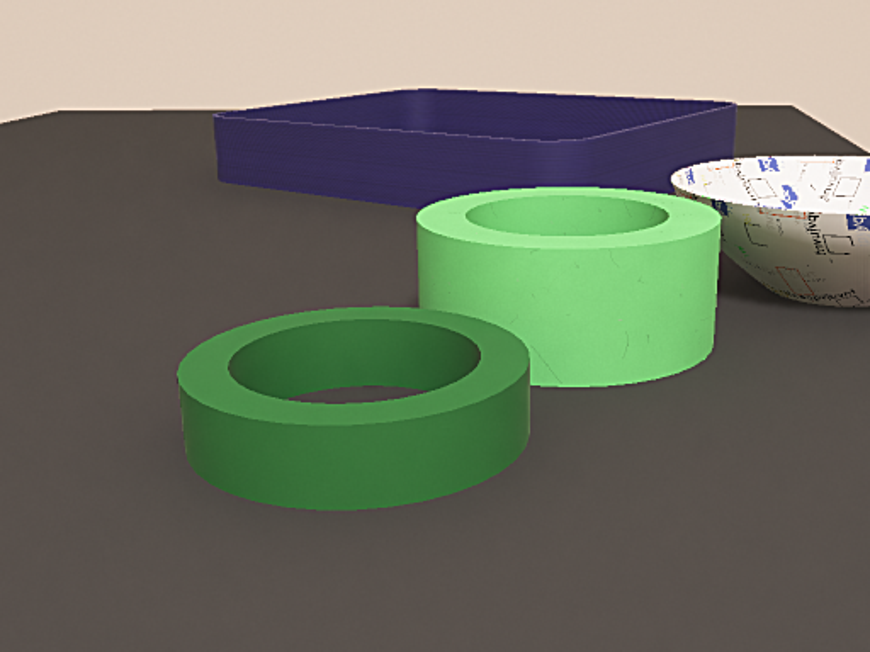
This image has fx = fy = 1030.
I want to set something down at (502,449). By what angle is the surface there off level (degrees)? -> 90
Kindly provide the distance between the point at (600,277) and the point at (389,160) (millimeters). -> 340
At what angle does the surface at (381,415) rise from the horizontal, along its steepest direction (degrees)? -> 2
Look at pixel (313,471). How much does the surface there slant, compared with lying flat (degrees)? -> 90
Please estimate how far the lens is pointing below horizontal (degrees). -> 18
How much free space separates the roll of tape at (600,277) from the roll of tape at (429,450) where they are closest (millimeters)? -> 7
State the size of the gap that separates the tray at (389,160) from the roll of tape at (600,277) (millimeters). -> 148
